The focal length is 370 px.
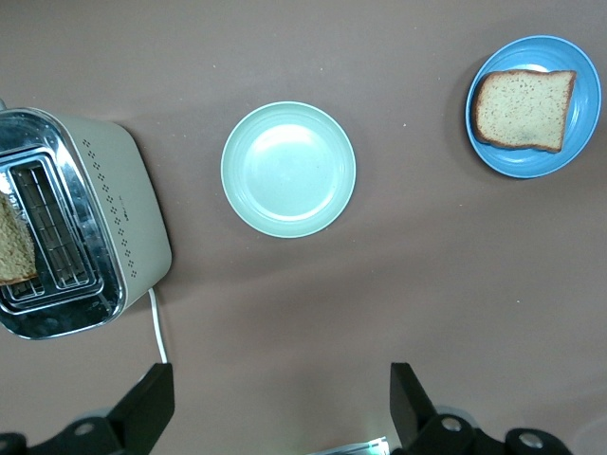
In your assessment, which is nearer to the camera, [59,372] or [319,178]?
[319,178]

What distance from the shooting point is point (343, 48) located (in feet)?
1.736

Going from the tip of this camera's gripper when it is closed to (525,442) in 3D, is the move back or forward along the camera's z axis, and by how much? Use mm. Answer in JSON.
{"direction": "back", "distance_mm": 70}

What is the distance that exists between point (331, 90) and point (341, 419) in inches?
21.89

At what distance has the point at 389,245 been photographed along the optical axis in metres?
0.590

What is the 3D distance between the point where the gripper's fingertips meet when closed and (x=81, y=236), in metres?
0.330

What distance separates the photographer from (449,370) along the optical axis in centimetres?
63.6

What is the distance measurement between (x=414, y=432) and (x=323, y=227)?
0.452 metres

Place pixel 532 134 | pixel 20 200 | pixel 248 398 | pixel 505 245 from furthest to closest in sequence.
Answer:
pixel 248 398 > pixel 505 245 > pixel 532 134 > pixel 20 200

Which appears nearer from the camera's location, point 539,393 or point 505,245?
point 505,245

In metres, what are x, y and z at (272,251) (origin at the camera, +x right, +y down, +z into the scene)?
(-0.054, 0.032, 0.589)

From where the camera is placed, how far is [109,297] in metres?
0.411

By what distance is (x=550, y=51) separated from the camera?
53.0 cm

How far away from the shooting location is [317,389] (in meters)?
0.640

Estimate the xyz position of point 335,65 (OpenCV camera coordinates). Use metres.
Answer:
(0.042, -0.242, 0.533)

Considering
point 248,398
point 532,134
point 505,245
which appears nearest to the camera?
point 532,134

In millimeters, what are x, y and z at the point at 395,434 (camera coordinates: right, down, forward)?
(160, 368, 661)

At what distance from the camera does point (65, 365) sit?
2.036ft

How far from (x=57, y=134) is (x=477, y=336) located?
0.665 m

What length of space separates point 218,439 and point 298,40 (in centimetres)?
67.9

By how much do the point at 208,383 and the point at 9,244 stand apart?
14.91 inches

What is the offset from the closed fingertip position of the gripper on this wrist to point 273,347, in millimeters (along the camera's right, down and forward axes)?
(-45, 134, 458)

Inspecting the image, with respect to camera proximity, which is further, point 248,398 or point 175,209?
point 248,398

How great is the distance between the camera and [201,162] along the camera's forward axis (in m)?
0.558

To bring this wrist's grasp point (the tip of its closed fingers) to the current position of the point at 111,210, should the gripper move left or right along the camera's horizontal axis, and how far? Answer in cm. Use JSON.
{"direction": "left", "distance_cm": 21.2}

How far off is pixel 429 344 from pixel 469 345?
71 mm

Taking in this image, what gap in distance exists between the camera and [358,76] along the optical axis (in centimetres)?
53.7
